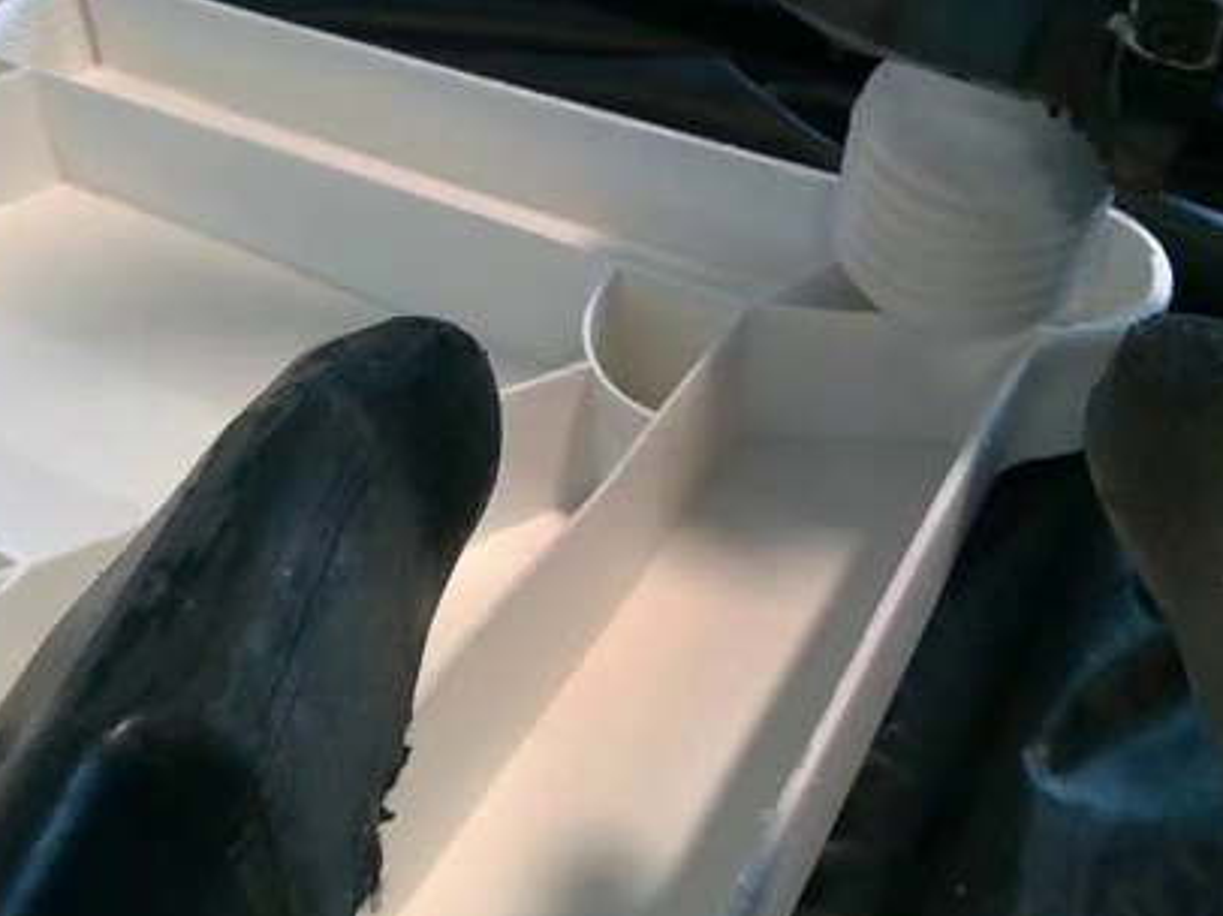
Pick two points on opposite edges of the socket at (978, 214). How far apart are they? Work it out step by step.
Physical size ≈ 4.2 cm
Opposite edges: (841, 175), (1082, 244)
Apparent size = √((1082 − 841)² + (244 − 175)²) = 251 px
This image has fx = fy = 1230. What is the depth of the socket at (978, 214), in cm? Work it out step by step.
Distance from the camera = focal length × physical size ÷ apparent size = 1230 × 4.2 ÷ 251 = 20.6 cm
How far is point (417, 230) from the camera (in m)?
0.264
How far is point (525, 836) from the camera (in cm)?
18.2
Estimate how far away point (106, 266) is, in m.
0.287
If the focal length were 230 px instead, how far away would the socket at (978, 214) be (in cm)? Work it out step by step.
Distance from the camera = focal length × physical size ÷ apparent size = 230 × 4.2 ÷ 251 = 3.8 cm
